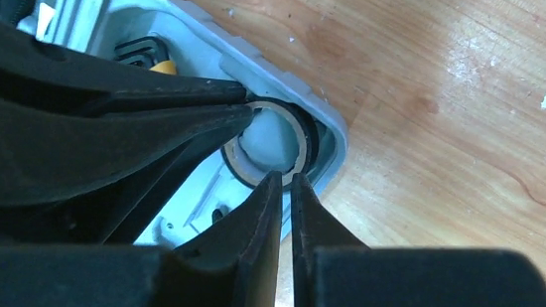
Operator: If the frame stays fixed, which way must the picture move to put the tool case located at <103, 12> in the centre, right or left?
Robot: right
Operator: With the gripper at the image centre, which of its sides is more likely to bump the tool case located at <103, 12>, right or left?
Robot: left
